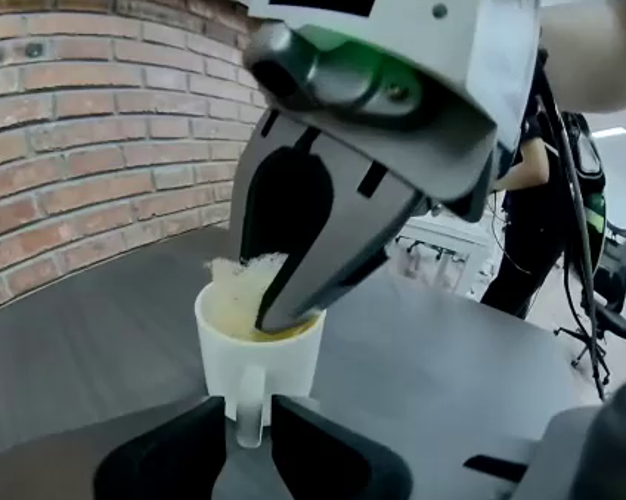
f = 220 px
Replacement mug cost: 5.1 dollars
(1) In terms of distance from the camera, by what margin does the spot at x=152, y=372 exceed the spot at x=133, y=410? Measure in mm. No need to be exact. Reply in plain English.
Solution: Roughly 40 millimetres.
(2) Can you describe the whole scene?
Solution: A robot gripper reaches down into a white mug on a dark grey table, holding something pale and frothy-looking inside it, while two black fingertips sit on either side of the mug's handle. A brick wall stands on the left. On the right, a person in dark clothes stands in the background near an office chair.
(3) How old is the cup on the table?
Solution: The photo can't show how old the cup is.
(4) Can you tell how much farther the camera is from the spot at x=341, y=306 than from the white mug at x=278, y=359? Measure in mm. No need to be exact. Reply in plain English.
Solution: Approximately 211 millimetres.
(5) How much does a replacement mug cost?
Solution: A replacement mug costs 5.1 dollars.
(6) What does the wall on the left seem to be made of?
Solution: Reddish bricks with pale mortar
